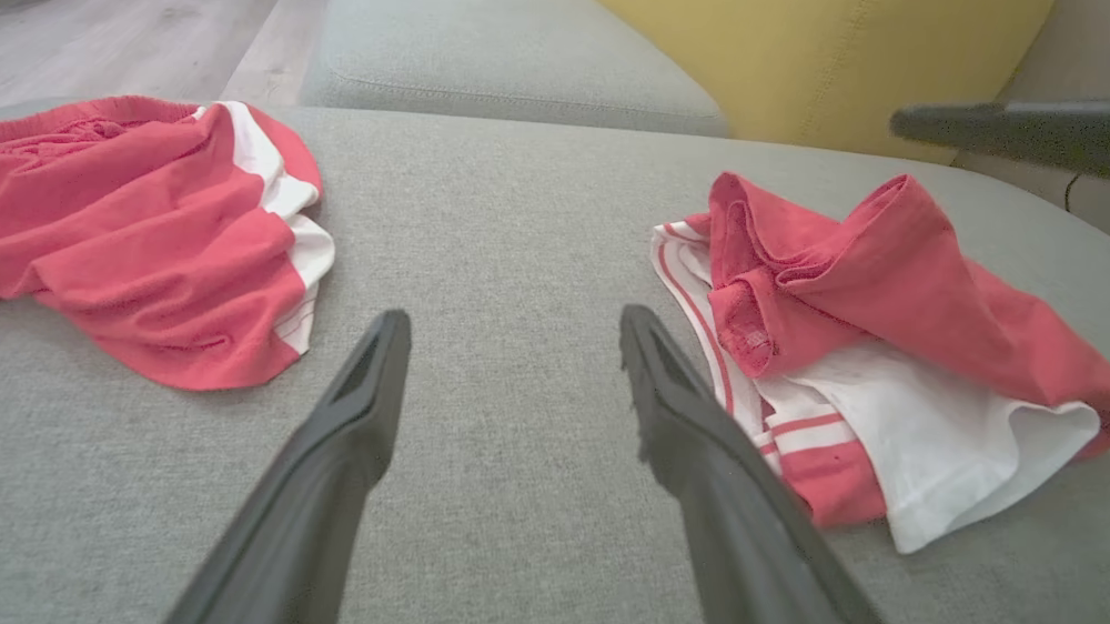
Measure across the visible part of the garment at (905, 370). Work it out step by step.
Physical span ~ 17.6 cm
Opposite edges: (761, 190), (1011, 503)
Span in the image = sqrt((1011 - 761)**2 + (503 - 190)**2) = 401 px
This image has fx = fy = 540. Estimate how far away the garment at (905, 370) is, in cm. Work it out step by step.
Distance = focal length * physical span / span in the image = 540 * 17.6 / 401 = 23.7 cm
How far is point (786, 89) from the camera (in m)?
0.712
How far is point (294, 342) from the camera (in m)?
0.223
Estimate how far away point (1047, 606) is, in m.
0.205
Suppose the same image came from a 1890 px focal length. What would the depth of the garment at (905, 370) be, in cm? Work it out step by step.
Distance = focal length * physical span / span in the image = 1890 * 17.6 / 401 = 83.0 cm
